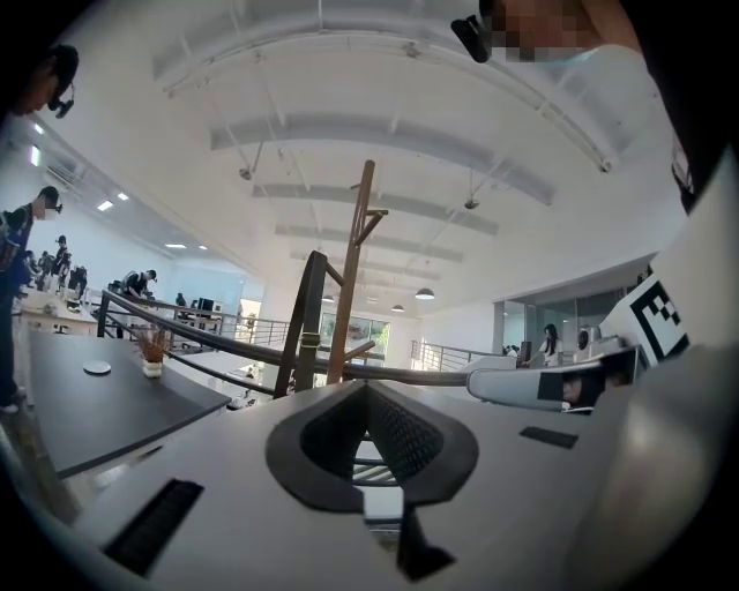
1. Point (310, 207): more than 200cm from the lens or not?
Yes
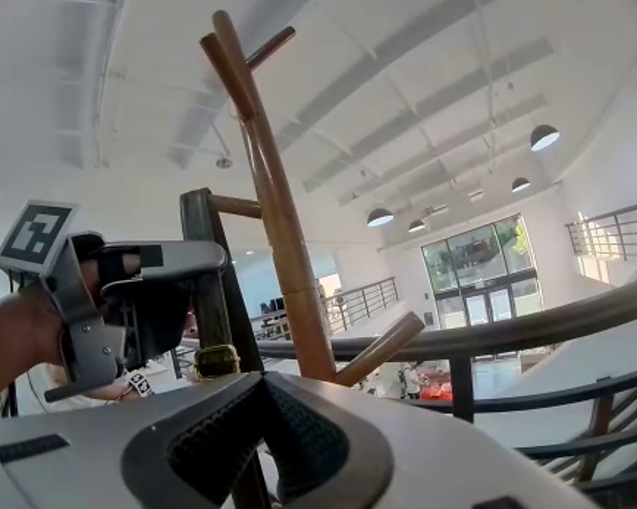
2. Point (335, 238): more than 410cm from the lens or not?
Yes
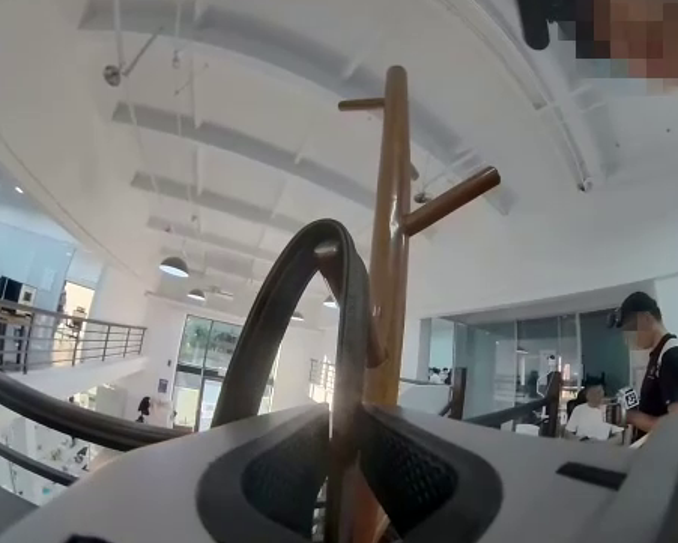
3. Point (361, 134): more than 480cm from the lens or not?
No
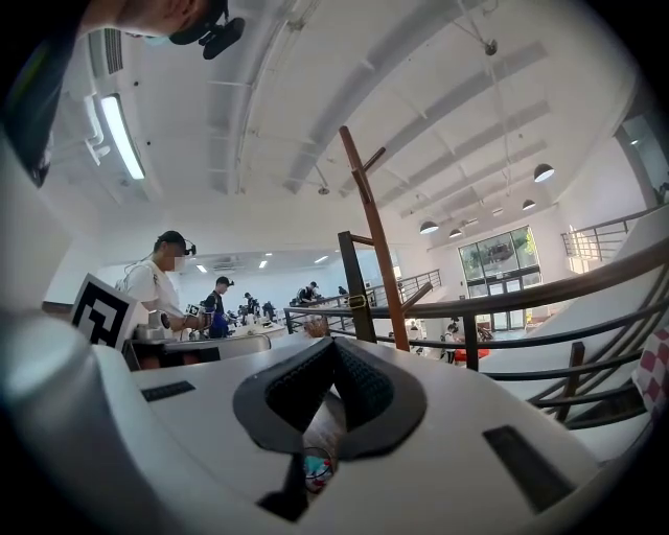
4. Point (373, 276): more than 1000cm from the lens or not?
No
